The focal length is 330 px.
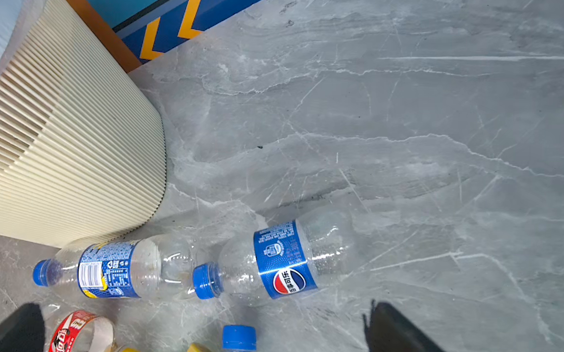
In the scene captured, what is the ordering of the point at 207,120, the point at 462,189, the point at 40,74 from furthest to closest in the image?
the point at 207,120
the point at 462,189
the point at 40,74

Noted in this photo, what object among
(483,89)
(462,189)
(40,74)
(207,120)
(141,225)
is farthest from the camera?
(207,120)

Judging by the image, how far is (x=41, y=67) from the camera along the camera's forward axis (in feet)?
0.767

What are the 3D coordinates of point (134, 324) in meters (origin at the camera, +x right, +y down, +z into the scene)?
(-0.170, 0.159, 0.371)

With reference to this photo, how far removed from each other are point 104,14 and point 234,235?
390 mm

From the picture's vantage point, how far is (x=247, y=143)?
422 mm

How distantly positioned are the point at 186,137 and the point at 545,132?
371mm

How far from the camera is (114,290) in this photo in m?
0.338

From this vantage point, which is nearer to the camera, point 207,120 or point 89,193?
point 89,193

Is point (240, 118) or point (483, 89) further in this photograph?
point (240, 118)

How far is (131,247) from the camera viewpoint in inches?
13.43

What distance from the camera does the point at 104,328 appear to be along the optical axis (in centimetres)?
35.0

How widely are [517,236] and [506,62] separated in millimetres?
162

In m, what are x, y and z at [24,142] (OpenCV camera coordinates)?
(-0.213, -0.024, 0.234)

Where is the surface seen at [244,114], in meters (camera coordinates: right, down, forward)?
(-0.052, -0.078, 0.440)

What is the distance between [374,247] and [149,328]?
0.819 ft

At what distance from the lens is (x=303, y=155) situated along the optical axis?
1.293ft

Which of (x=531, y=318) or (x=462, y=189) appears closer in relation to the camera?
(x=531, y=318)

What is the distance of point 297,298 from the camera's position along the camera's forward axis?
0.341 metres

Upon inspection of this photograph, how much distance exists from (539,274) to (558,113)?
0.134 meters

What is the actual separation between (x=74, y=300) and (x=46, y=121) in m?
0.263

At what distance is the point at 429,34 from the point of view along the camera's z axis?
409 mm

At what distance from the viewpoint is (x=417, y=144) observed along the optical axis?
1.204ft
